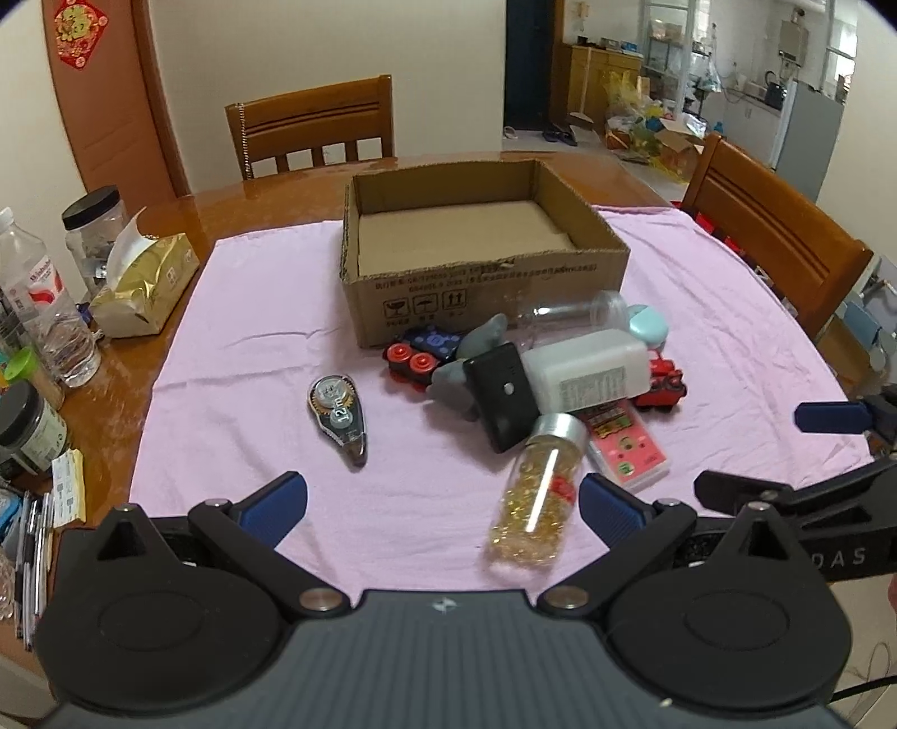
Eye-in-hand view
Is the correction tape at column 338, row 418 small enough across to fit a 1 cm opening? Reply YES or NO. NO
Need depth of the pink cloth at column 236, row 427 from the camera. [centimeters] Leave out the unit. 31.0
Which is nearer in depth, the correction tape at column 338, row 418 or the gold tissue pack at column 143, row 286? correction tape
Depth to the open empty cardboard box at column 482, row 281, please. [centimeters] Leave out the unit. 33.1
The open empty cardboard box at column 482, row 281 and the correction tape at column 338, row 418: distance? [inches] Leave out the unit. 6.2
